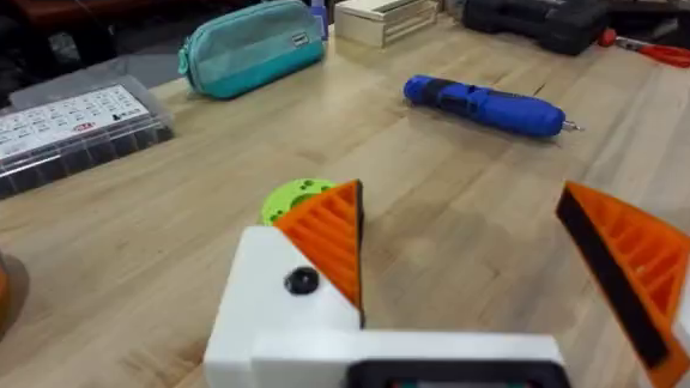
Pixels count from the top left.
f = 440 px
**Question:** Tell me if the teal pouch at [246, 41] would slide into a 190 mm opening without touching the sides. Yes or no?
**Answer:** yes

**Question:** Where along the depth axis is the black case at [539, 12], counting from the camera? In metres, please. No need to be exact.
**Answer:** Looks like 0.78 m.

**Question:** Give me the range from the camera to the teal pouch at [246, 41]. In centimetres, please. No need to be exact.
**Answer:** About 61 cm.

